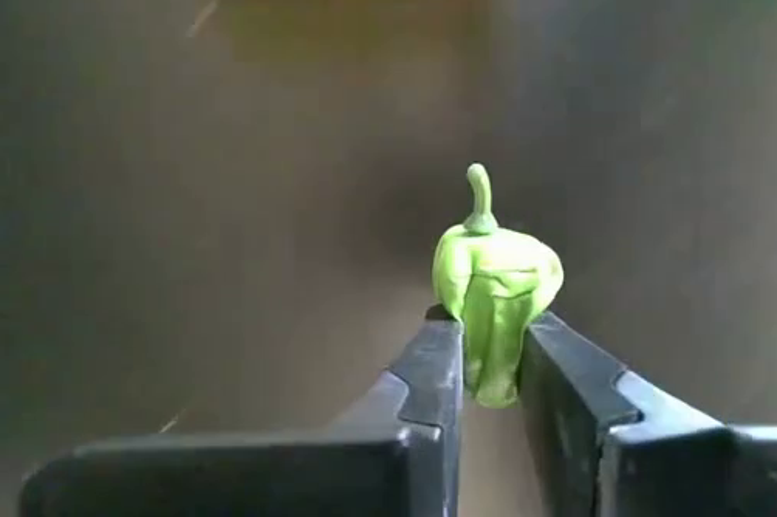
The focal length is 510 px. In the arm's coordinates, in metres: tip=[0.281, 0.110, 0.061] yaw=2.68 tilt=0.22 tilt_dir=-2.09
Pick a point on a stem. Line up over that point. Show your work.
Stem: at (482, 223)
Going straight down, the gripper lands at: (500, 328)
Offset right in the image ≈ -0.004 m
Offset up in the image ≈ 0.023 m
Image right, in the arm's axes = (cos(yaw), sin(yaw)) = (cos(2.68), sin(2.68)) = (-0.895, 0.445)
Image up, in the arm's axes = (-sin(yaw), cos(yaw)) = (-0.445, -0.895)
Move = offset right × image right + offset up × image up = -0.004 × (-0.895, 0.445) + 0.023 × (-0.445, -0.895) = (-0.007, -0.022) m
Goal = tip + move = (0.281, 0.110) + (-0.007, -0.022) = (0.274, 0.088) m
Length of the move = √((-0.007)² + (-0.022)²) = 0.023 m
Lined up before the move (within 0.02 m)? 0.023 ≥ 0.02, so no
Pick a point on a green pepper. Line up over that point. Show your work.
Green pepper: at (496, 267)
Going straight down, the gripper lands at: (500, 328)
Offset right in the image ≈ -0.002 m
Offset up in the image ≈ 0.015 m
Image right, in the arm's axes = (cos(yaw), sin(yaw)) = (cos(2.68), sin(2.68)) = (-0.895, 0.445)
Image up, in the arm's axes = (-sin(yaw), cos(yaw)) = (-0.445, -0.895)
Move = offset right × image right + offset up × image up = -0.002 × (-0.895, 0.445) + 0.015 × (-0.445, -0.895) = (-0.005, -0.014) m
Goal = tip + move = (0.281, 0.110) + (-0.005, -0.014) = (0.276, 0.096) m
Length of the move = √((-0.005)² + (-0.014)²) = 0.015 m
Lined up before the move (within 0.02 m)? 0.015 < 0.02, so yes
